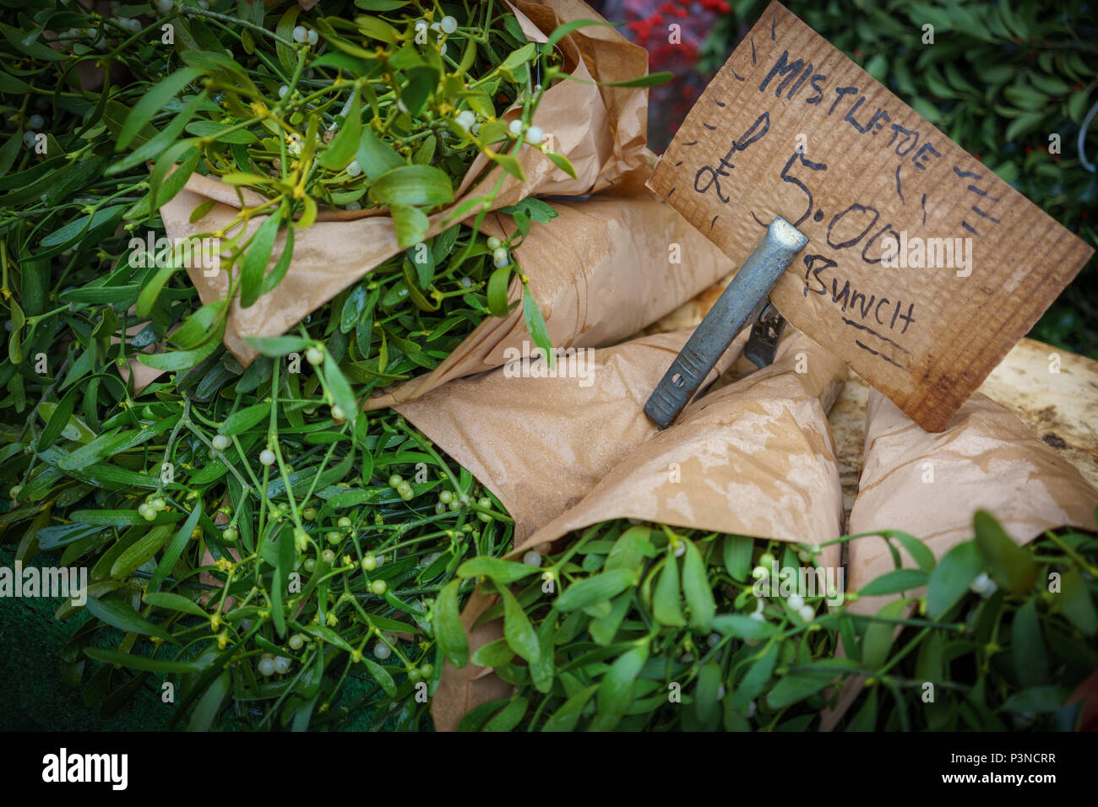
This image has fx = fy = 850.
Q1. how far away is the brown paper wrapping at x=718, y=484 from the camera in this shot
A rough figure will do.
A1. That's 46 cm.

